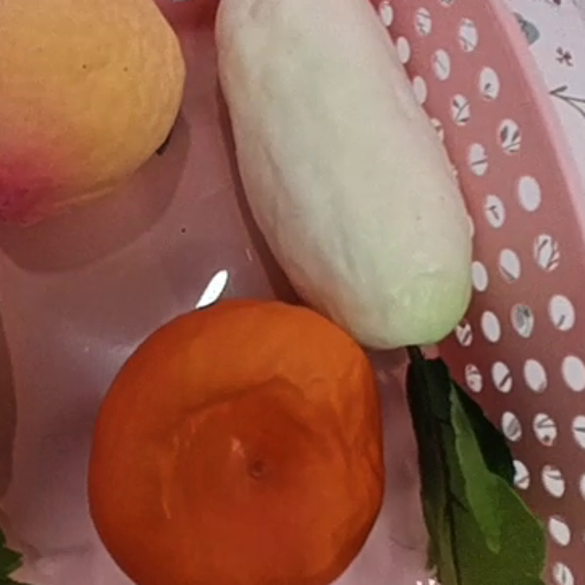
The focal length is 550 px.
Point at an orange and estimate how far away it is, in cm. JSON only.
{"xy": [236, 479], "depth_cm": 11.9}
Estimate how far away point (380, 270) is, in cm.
12.8
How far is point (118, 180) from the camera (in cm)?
13.8
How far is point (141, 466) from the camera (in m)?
0.117
